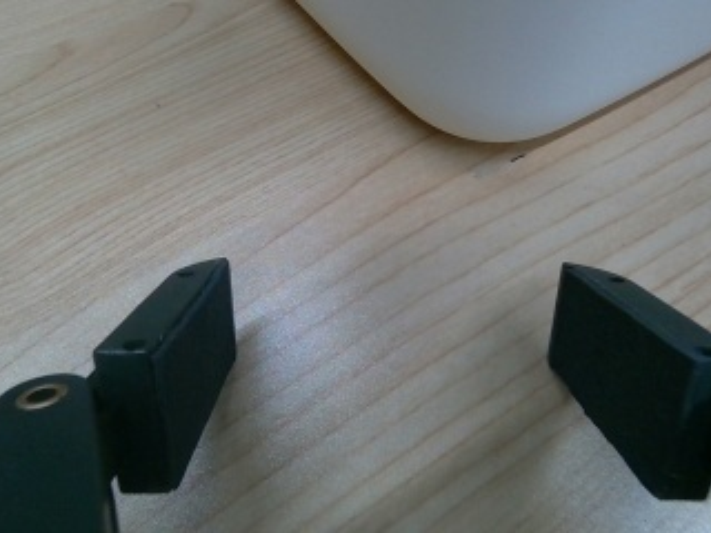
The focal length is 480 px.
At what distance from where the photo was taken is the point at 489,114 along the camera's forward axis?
11.7 centimetres

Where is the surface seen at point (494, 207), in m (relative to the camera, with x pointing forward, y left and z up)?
(0.126, -0.036, 0.015)

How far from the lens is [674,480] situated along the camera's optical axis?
0.063 meters

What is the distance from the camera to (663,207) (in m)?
0.128

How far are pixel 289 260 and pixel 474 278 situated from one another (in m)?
0.044

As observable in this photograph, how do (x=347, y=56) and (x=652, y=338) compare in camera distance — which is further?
(x=347, y=56)

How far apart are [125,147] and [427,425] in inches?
4.23

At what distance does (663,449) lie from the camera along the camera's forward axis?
63mm

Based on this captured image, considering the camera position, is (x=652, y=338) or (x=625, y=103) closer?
(x=652, y=338)

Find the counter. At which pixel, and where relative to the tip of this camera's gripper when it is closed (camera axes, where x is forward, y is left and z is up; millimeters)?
[43,134], offset (20, 96, 45)

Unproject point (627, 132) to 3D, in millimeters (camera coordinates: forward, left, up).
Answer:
(141, -79, 39)

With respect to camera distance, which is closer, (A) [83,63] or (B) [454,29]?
(B) [454,29]

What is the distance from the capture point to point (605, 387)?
0.247 feet

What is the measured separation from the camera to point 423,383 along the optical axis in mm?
103

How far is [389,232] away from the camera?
0.121m

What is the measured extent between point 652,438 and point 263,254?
0.085 meters

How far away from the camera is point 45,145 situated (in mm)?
131

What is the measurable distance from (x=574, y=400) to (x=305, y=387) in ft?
0.189
